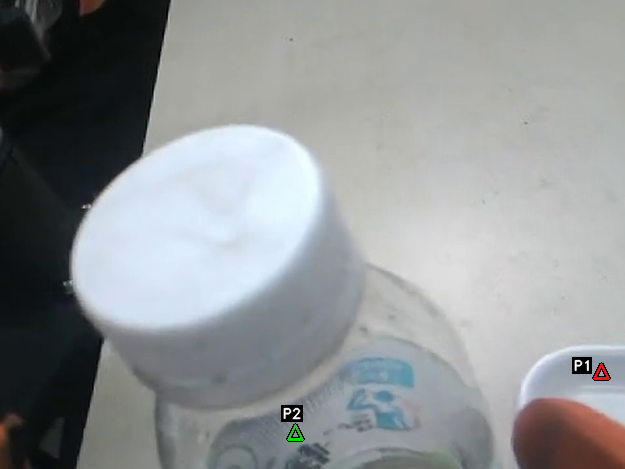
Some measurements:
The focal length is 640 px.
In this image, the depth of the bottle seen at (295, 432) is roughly 4.0 in.
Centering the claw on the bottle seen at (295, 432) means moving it 0.0 in right and 0.7 in up.
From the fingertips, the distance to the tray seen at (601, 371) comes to 8.8 in.
